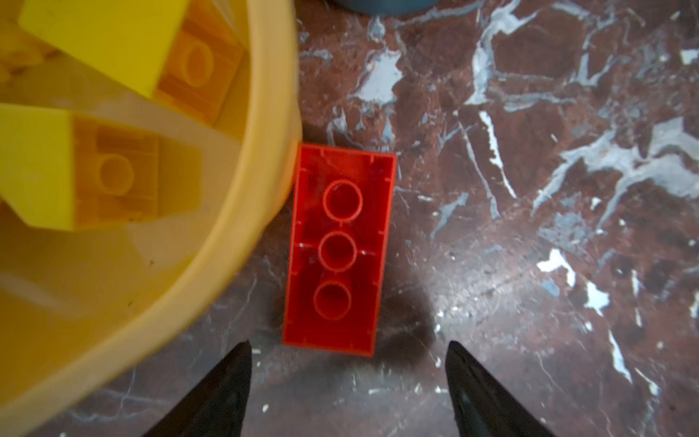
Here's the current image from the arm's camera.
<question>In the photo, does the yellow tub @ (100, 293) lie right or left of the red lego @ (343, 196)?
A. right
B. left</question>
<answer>B.</answer>
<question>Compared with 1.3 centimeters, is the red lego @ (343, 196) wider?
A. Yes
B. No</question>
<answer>A.</answer>
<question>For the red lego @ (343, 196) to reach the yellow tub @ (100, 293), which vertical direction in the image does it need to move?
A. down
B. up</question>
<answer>A.</answer>
